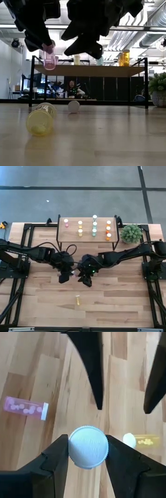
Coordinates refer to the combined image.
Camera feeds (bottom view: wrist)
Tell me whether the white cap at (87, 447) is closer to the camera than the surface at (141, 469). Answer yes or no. no
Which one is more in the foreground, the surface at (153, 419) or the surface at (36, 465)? the surface at (36, 465)
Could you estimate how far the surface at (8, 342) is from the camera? 9.8 in
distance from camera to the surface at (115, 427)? 11.0 in
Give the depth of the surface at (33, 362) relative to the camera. 10.1 in
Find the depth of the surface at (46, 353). 10.5 in
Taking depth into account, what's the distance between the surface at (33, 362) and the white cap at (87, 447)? 8.6 in
